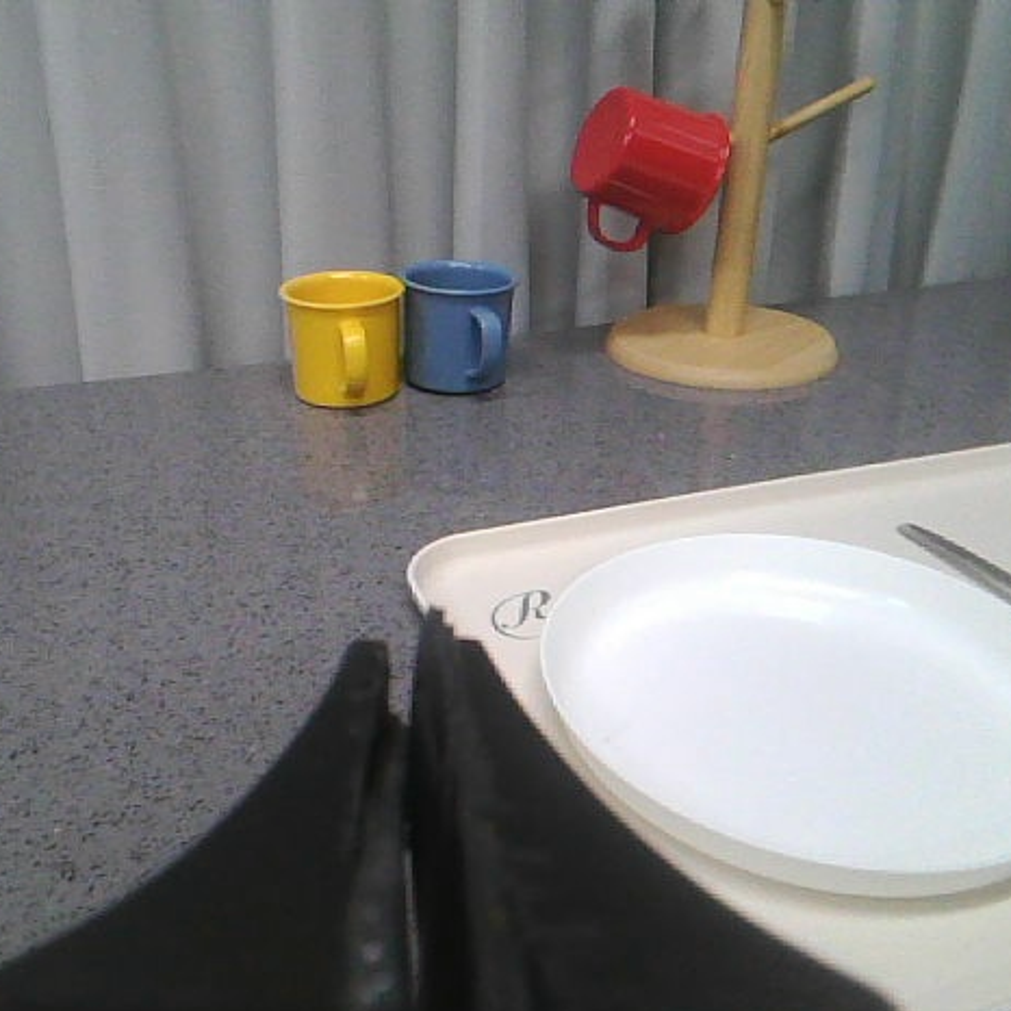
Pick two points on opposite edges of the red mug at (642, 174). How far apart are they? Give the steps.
Real size ~ 8.9 cm
Opposite edges: (573, 154), (712, 196)
Apparent size = sqrt((712 - 573)**2 + (196 - 154)**2) = 145 px
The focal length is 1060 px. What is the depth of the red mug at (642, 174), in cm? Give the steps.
Distance from the camera = focal length * real size / apparent size = 1060 * 8.9 / 145 = 65.1 cm
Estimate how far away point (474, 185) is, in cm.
71.0
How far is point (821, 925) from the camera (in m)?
0.29
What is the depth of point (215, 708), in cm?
38.3
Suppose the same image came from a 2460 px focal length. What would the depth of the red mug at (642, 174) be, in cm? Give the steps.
Distance from the camera = focal length * real size / apparent size = 2460 * 8.9 / 145 = 151.0 cm
